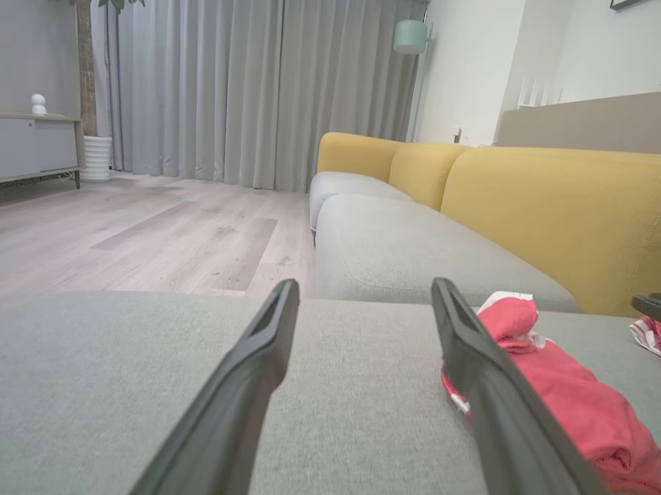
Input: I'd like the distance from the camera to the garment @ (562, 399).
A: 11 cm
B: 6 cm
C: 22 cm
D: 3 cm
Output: C: 22 cm
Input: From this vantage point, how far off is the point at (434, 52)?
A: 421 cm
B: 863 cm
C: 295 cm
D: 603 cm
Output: C: 295 cm
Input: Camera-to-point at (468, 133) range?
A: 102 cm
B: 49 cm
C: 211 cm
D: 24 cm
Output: C: 211 cm
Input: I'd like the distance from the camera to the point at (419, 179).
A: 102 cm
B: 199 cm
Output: B: 199 cm
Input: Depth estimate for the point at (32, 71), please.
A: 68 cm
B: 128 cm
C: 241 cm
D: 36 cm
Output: C: 241 cm
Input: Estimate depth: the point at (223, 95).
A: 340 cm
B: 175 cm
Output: A: 340 cm
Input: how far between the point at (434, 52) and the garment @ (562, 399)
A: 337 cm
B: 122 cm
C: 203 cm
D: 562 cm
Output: A: 337 cm
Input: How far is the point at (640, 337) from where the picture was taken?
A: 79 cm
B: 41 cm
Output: B: 41 cm
